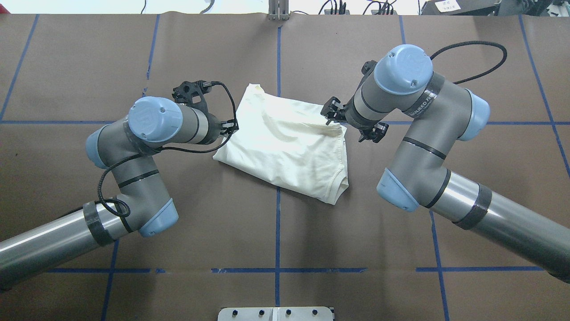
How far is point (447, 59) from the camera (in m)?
0.981
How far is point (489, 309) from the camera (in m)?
0.733
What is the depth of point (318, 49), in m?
0.988
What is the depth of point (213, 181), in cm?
83.3
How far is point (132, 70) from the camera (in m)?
0.956
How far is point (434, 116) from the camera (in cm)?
49.7
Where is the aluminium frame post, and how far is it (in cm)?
(278, 10), 99.1 cm
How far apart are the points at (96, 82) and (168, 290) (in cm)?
64.6
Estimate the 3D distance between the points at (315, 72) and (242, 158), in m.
0.369
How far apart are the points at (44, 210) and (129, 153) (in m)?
0.436
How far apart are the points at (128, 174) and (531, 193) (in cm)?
97.7
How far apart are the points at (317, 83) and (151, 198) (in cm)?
58.9
